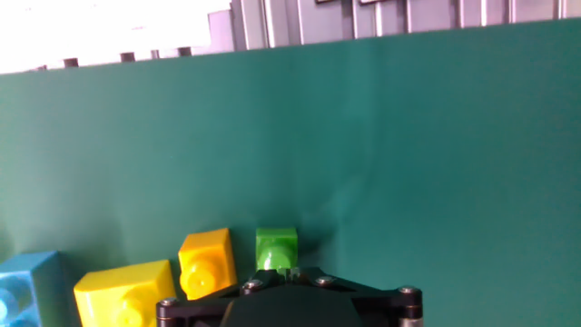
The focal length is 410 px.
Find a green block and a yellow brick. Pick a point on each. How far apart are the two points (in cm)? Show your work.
Green block: at (277, 240), depth ≈ 30.1 cm
Yellow brick: at (118, 293), depth ≈ 28.3 cm
Offset across the image ≈ 11.3 cm
Depth offset = 30.1 - 28.3 = 1.8 cm
Distance = √(offset across the image² + depth offset²) = √(11.3² + 1.8²) = 11.4 cm
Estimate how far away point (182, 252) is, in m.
0.280
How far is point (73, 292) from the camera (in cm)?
31.9
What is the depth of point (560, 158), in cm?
32.9
